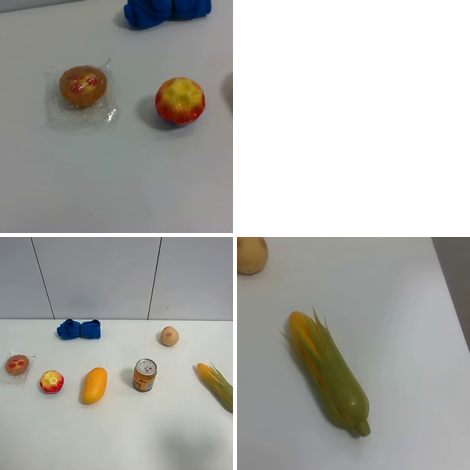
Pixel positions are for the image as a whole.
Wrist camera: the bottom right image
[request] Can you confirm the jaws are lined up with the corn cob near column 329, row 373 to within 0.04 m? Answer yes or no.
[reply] no
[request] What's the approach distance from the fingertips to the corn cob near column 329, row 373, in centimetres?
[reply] 24.9 cm
